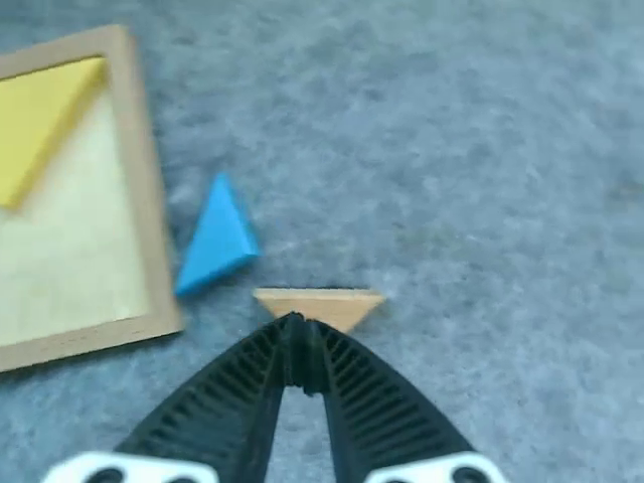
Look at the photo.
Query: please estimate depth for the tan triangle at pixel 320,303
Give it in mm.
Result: 164mm
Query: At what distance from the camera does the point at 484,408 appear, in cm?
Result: 16.8cm
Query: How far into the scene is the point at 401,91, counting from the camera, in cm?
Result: 17.2cm
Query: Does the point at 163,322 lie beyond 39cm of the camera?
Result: no
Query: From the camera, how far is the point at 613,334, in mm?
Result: 166mm
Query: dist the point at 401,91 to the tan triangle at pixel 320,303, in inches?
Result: 3.4in
